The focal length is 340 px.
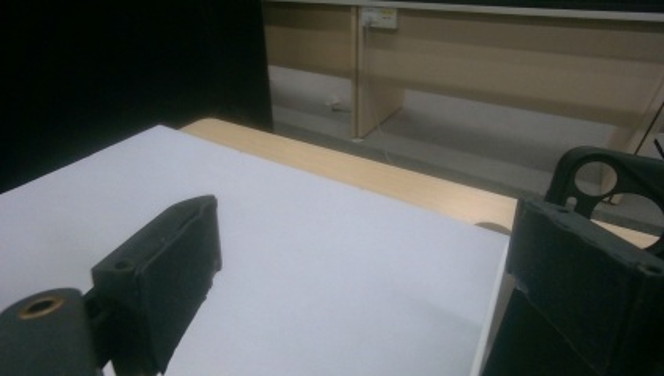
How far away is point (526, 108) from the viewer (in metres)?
1.42

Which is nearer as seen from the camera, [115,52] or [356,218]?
[356,218]

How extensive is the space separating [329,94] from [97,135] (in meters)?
1.27

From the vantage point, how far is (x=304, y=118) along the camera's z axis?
7.014 feet

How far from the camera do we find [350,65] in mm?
1693

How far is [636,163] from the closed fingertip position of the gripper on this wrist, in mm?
154

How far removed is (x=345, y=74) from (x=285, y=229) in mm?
1522

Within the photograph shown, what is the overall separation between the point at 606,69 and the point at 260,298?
149.1 centimetres

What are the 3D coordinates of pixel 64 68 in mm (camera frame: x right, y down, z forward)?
(-783, -353, 990)

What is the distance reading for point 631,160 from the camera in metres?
0.17

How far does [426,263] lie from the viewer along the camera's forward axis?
1.016 feet

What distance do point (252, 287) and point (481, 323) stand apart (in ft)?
0.61

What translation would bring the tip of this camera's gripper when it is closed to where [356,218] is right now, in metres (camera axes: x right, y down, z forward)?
(0.017, 0.026, 0.252)

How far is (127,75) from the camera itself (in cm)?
118.7

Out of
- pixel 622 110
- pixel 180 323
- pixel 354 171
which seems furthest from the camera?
pixel 622 110

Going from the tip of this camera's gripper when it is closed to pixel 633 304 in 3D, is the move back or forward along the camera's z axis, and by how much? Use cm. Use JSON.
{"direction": "back", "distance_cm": 5.5}

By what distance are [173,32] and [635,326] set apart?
157.8 cm

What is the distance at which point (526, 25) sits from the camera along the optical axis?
1.26 metres

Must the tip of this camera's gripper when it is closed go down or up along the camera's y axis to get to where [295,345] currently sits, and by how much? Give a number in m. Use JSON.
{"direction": "down", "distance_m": 0.109}

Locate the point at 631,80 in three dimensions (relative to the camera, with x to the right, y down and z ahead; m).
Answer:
(1.056, -0.380, 1.192)

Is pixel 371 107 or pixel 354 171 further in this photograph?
pixel 371 107

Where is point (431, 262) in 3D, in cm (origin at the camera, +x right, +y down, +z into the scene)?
(9.1, 6.8, 31.1)

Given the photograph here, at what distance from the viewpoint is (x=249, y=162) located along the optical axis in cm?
47.1

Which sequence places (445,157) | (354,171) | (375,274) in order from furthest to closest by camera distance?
(445,157)
(354,171)
(375,274)

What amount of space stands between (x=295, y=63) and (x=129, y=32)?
0.86m

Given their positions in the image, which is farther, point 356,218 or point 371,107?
point 371,107

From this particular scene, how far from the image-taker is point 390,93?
1.83 meters
